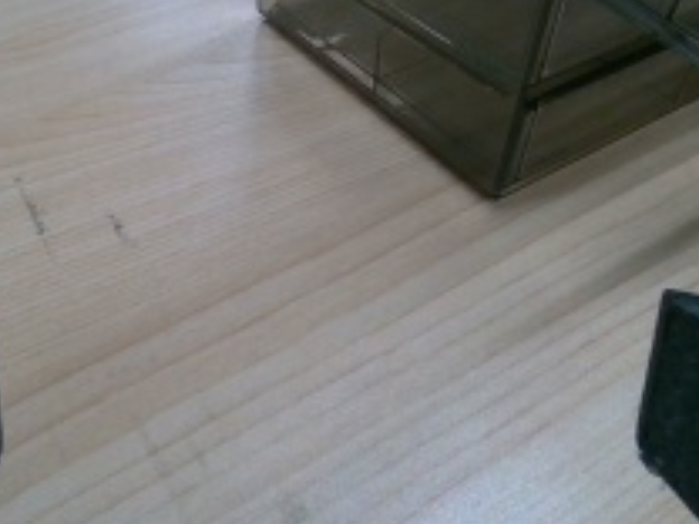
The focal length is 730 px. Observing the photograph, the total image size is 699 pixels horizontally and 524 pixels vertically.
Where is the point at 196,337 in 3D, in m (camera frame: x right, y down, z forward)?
(-0.040, 0.020, 0.185)

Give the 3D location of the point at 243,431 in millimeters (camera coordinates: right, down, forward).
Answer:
(-25, 40, 168)

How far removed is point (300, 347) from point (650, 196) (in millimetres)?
119

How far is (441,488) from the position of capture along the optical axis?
0.164 metres

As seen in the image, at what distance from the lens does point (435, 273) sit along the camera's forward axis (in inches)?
8.14

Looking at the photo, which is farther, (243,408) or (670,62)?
(670,62)

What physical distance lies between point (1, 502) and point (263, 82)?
170 millimetres

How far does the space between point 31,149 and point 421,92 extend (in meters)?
0.128

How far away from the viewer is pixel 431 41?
0.706ft

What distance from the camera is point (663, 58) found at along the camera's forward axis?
0.236m

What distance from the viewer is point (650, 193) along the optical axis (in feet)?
0.772

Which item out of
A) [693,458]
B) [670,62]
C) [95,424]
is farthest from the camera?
[670,62]

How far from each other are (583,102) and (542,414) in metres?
0.094

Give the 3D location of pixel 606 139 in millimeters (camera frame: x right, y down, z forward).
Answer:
(80, -39, 247)

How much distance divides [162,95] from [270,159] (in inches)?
2.08

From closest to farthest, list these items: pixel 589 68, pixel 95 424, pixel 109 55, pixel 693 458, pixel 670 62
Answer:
pixel 693 458 < pixel 95 424 < pixel 589 68 < pixel 670 62 < pixel 109 55

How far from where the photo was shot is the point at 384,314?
19.6 centimetres

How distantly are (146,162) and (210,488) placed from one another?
115 millimetres

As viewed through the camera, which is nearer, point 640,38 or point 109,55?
point 640,38

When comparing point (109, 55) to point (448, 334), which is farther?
point (109, 55)

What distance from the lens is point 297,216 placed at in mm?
218

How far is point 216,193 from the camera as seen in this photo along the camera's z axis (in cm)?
22.3

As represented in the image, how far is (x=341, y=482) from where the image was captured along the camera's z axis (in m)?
0.162
